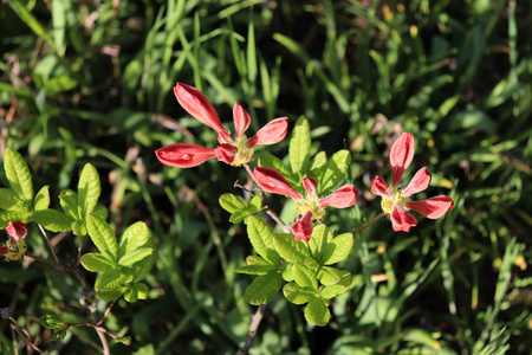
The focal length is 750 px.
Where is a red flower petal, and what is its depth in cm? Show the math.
Pixel: (183, 155)
Edge pixels: (155, 154), (215, 154)
Size in pixels = 215 - 155 = 60 px
True size ≈ 3.7 cm
Depth = focal length × true size / size in pixels = 750 × 3.7 / 60 = 46.2 cm
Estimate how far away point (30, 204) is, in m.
0.49
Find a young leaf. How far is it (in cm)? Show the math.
Pixel: (300, 147)
Edge pixels: (299, 174), (302, 116)
Size in pixels = √((302 - 299)² + (174 - 116)²) = 58 px
True size ≈ 3.8 cm
Depth = focal length × true size / size in pixels = 750 × 3.8 / 58 = 49.1 cm
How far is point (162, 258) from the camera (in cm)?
64.5
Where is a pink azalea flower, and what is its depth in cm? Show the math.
Pixel: (226, 141)
Edge pixels: (157, 149), (285, 135)
Size in pixels = √((285 - 157)² + (149 - 135)²) = 129 px
True size ≈ 7.9 cm
Depth = focal length × true size / size in pixels = 750 × 7.9 / 129 = 45.9 cm
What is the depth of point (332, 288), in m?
0.47
